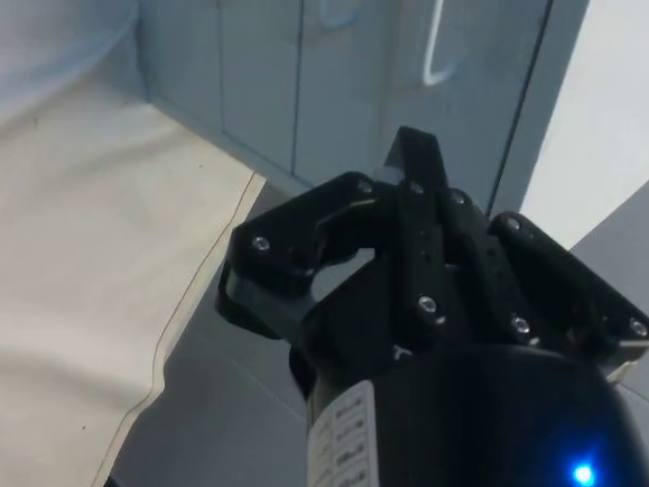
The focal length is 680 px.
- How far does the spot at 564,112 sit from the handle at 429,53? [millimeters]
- It's about 71mm.
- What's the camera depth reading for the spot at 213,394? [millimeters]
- It's about 1533mm away.
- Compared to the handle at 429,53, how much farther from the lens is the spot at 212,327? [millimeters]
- The spot at 212,327 is 1184mm farther back.
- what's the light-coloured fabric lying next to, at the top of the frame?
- It's next to the grey-blue panels with handles.
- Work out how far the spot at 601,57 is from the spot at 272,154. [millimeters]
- Around 234mm.
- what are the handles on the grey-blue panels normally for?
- They're for gripping to pull the panels open or shut.
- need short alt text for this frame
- Black gripper in front of grey-blue cabinet doors
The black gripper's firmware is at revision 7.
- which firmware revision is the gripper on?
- The gripper is on firmware revision 7.
